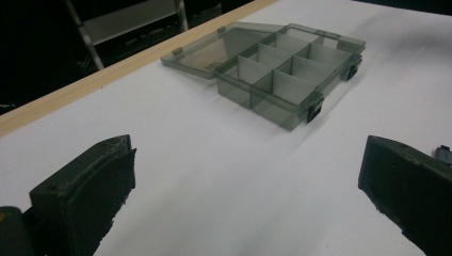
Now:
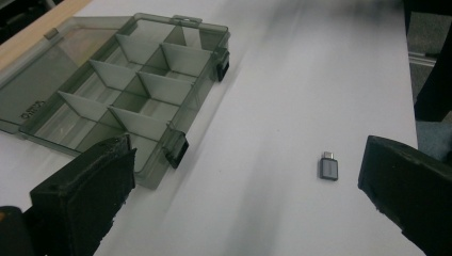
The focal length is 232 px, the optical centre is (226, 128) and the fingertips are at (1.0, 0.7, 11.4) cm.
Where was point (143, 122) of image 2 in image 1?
[297, 83]
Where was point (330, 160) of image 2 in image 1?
[448, 150]
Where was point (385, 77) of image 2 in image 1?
out of view
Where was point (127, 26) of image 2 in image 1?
[282, 30]
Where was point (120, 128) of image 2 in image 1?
[269, 89]
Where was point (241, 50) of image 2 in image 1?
[366, 64]
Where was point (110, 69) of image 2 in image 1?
[271, 51]
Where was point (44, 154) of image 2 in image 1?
[212, 93]
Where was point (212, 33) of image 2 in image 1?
[349, 45]
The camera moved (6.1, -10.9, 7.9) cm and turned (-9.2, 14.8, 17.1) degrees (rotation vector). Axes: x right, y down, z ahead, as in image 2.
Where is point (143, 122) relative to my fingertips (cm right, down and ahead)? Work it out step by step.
In image 1: (297, 83)
Lens distortion: small
With the camera's turn undone = (297, 83) rotated by (9.2, -14.8, -17.1) degrees = (216, 35)
Disparity in y = 35 - 122 = -87 px
Pixels from centre = 35 - 128 = -93 px
Depth = (focal length * move down - pixels from centre * move ahead) / disparity = (232 * (-10.9) - (-93) * 7.9) / (-87) = (-2528.8 - (-734.7)) / (-87) = -1794.1 / (-87) = 20.6 cm
Right of the camera = (x - centre x) * depth / focal length = (143 - 226) * 20.6 / 232 = -7.4 cm
Down from the camera = (y - centre y) * depth / focal length = (122 - 128) * 20.6 / 232 = -0.5 cm
Offset = (right, down, depth) - fingertips = (-7.4, -0.5, 20.6) - (1.0, 0.7, 11.4) = (-8.4, -1.2, 9.2) cm
Between the fingers? no
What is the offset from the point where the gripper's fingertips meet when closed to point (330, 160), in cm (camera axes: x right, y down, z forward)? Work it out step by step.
In image 1: (448, 150)
Lens distortion: small
With the camera's turn undone = (448, 150) rotated by (9.2, -14.8, -17.1) degrees = (350, 65)
Disparity in y = 65 - 160 = -95 px
Pixels from centre = 65 - 128 = -63 px
Depth = (focal length * move down - pixels from centre * move ahead) / disparity = (232 * (-10.9) - (-63) * 7.9) / (-95) = (-2528.8 - (-497.7)) / (-95) = -2031.1 / (-95) = 21.4 cm
Right of the camera = (x - centre x) * depth / focal length = (330 - 226) * 21.4 / 232 = 9.6 cm
Down from the camera = (y - centre y) * depth / focal length = (160 - 128) * 21.4 / 232 = 3.0 cm
Offset = (right, down, depth) - fingertips = (9.6, 3.0, 21.4) - (1.0, 0.7, 11.4) = (8.6, 2.3, 10.0) cm
Between the fingers? no
